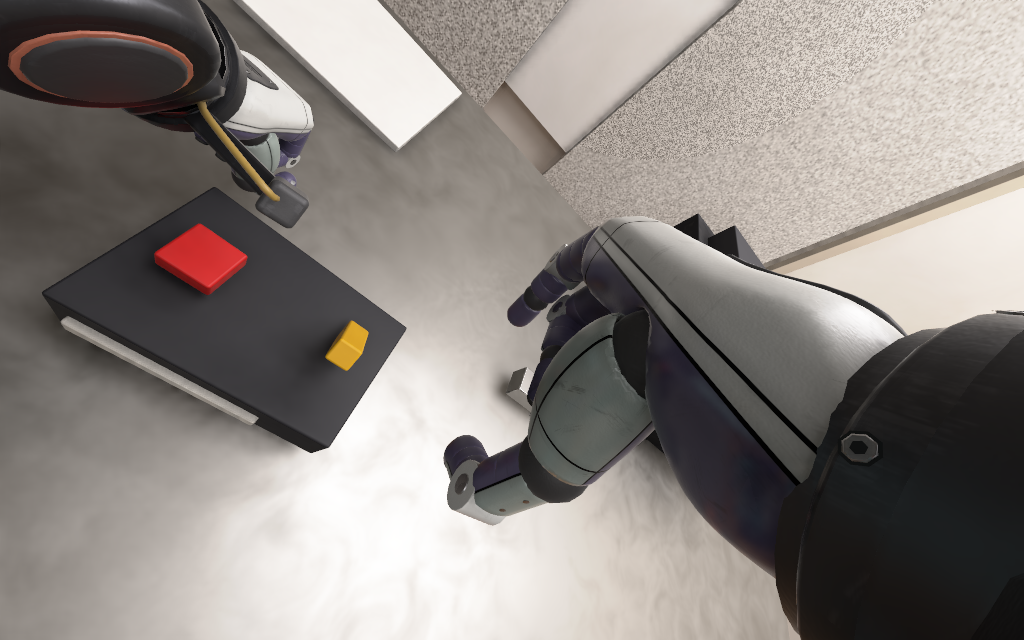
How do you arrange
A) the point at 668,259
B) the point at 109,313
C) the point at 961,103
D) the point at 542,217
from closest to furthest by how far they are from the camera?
the point at 668,259
the point at 109,313
the point at 542,217
the point at 961,103

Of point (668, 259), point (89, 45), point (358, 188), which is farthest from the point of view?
point (358, 188)

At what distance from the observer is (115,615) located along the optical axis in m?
0.23

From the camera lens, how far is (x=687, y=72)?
99.2 cm

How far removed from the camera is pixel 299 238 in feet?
1.24

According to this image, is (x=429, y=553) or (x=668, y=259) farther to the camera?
(x=429, y=553)

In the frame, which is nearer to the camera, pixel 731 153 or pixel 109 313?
pixel 109 313

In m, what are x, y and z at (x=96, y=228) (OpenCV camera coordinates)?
(-0.320, -0.070, 0.281)

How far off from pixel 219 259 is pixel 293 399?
0.346 feet

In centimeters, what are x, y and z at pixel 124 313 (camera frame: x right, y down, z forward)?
(-23.4, -0.4, 22.0)

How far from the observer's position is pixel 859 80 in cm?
90.1

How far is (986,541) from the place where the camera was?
0.03 m

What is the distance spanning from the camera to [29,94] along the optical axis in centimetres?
12.6

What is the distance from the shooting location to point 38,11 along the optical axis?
0.10 metres

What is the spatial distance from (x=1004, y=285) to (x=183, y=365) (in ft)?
6.89

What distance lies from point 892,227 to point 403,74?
1.46 metres

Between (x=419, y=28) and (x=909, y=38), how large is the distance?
1241mm

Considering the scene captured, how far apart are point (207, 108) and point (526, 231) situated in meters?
0.49

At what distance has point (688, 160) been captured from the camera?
1.15 metres

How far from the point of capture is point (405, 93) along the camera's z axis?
53.6 centimetres

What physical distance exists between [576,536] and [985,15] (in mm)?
1335

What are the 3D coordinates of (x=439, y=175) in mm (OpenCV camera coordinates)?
(-108, -215, 544)

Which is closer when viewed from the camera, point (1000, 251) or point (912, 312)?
point (1000, 251)
